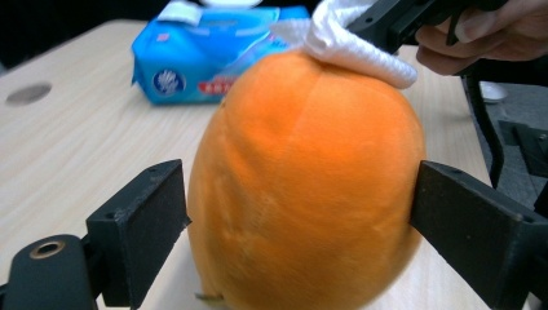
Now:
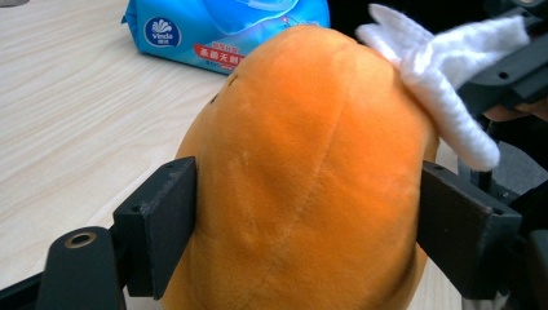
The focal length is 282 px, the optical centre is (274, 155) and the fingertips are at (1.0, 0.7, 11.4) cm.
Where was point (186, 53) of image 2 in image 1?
[193, 93]
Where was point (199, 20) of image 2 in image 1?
[198, 62]
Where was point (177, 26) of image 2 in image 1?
[180, 72]
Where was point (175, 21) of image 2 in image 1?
[177, 68]
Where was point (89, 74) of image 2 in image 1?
[117, 136]
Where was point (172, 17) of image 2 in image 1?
[174, 66]
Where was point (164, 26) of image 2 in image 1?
[169, 76]
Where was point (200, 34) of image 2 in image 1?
[201, 73]
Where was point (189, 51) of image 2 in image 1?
[195, 90]
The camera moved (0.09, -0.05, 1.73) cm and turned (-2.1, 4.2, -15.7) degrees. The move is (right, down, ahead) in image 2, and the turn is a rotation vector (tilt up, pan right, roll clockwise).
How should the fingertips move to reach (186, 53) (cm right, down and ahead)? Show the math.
Match in image 1: (193, 93)
Lens distortion: small
Without the rotation = (193, 93) rotated by (2.1, -4.2, 15.7) degrees = (192, 58)
Parallax in x = 192 - 186 = 6 px, too small to triangulate
Depth ~ 27.8 cm
Right of the camera = (x - centre x) * depth / focal length = (186 - 274) * 27.8 / 282 = -8.7 cm
Down from the camera = (y - centre y) * depth / focal length = (53 - 155) * 27.8 / 282 = -10.1 cm
Offset = (right, down, depth) - fingertips = (-8.7, -10.1, 27.8) - (1.0, 0.7, 11.4) = (-9.7, -10.8, 16.4) cm
Between the fingers? no
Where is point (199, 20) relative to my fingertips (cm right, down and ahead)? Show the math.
Match in image 1: (198, 62)
Lens distortion: small
Without the rotation = (198, 62) rotated by (2.1, -4.2, 15.7) degrees = (205, 28)
Parallax in y = 28 - 20 = 8 px, too small to triangulate
Depth ~ 25.7 cm
Right of the camera ~ -6.8 cm
Down from the camera ~ -12.5 cm
Offset = (right, down, depth) - fingertips = (-6.8, -12.5, 25.7) - (1.0, 0.7, 11.4) = (-7.8, -13.2, 14.3) cm
Between the fingers? no
